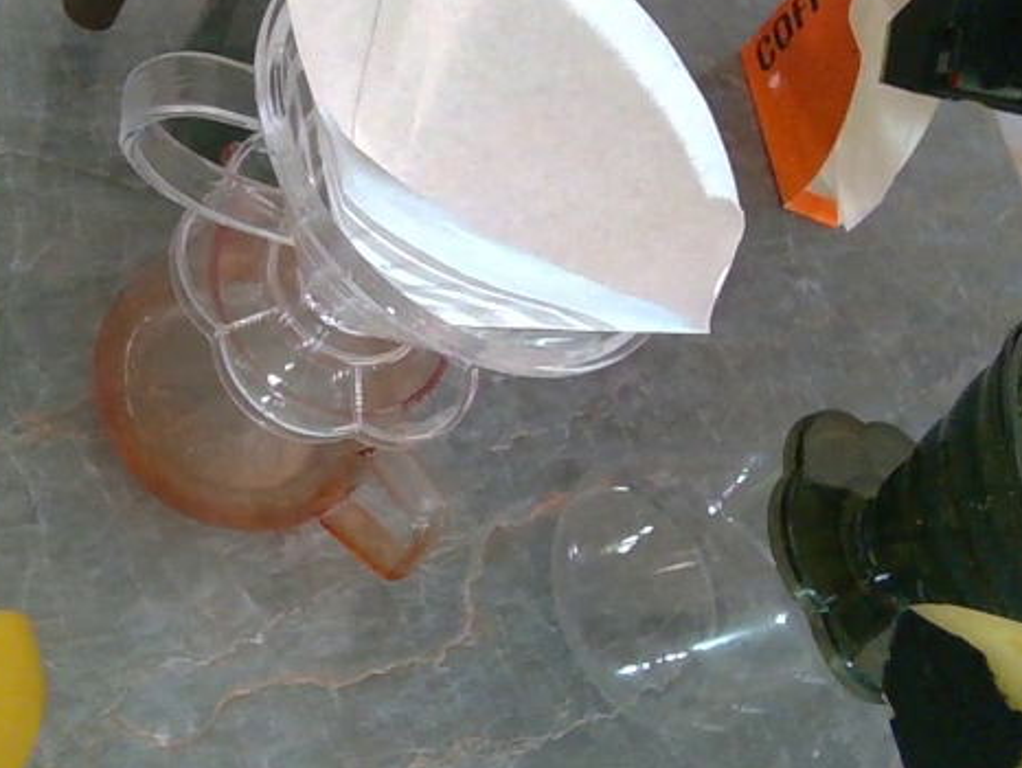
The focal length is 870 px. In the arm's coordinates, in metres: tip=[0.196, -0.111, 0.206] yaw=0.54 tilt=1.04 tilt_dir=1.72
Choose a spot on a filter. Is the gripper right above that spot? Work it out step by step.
Filter: at (505, 93)
Where the gripper would land: (94, 726)
Gap right in the image ≈ 0.026 m
Gap up in the image ≈ 0.109 m
Image right, in the arm's axes = (cos(yaw), sin(yaw)) = (cos(0.54), sin(0.54)) = (0.858, 0.514)
Image up, in the arm's axes = (-sin(yaw), cos(yaw)) = (-0.514, 0.858)
Move = gap right · image right + gap up · image up = 0.026 · (0.858, 0.514) + 0.109 · (-0.514, 0.858) = (-0.034, 0.107) m
New position = tip + move = (0.196, -0.111) + (-0.034, 0.107) = (0.162, -0.004) m
Length of the move = √((-0.034)² + 0.107²) = 0.112 m
Lined up (within 0.02 m)? 0.112 ≥ 0.02, so no
